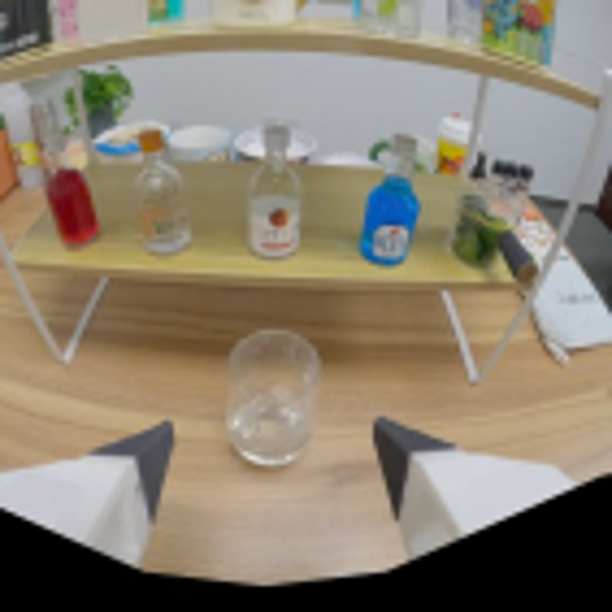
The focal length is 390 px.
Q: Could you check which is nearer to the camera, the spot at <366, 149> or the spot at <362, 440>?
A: the spot at <362, 440>
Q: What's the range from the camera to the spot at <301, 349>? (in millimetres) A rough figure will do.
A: 271 mm
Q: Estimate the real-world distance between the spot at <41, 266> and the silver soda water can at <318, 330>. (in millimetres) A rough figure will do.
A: silver soda water can not found
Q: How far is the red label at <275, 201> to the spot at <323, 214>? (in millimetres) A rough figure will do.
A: 96 mm
